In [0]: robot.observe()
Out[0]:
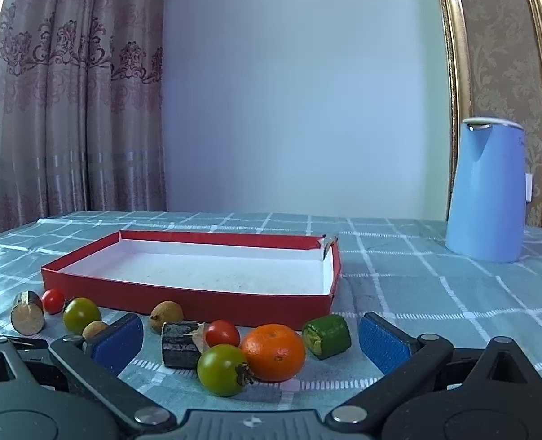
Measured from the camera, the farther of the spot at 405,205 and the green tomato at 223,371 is the spot at 405,205.
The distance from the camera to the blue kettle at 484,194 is 460 millimetres.
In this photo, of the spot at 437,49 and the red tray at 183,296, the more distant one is the spot at 437,49.
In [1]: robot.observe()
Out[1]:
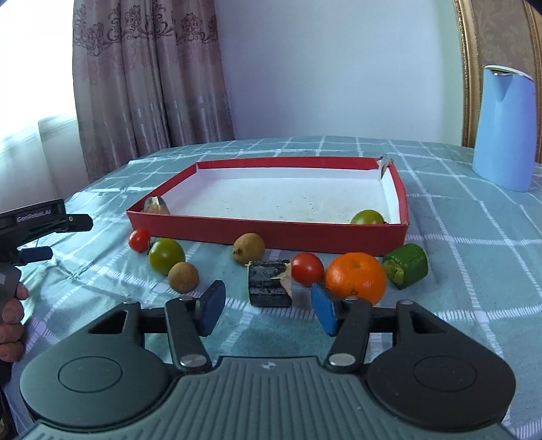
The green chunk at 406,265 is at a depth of 166 millimetres.
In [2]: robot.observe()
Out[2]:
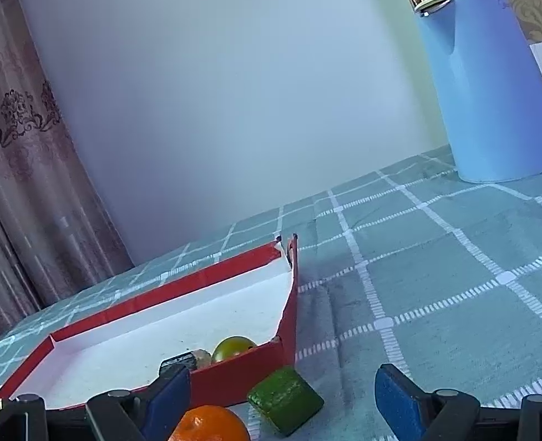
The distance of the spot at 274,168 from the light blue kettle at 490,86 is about 867 millimetres.
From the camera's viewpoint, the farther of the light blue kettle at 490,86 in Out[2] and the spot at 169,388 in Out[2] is the light blue kettle at 490,86 in Out[2].
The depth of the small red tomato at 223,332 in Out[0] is 231 millimetres.
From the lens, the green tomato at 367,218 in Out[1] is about 214 millimetres away.
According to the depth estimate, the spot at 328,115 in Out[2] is 1140 millimetres from the camera.
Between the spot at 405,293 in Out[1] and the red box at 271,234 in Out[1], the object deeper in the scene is the red box at 271,234 in Out[1].
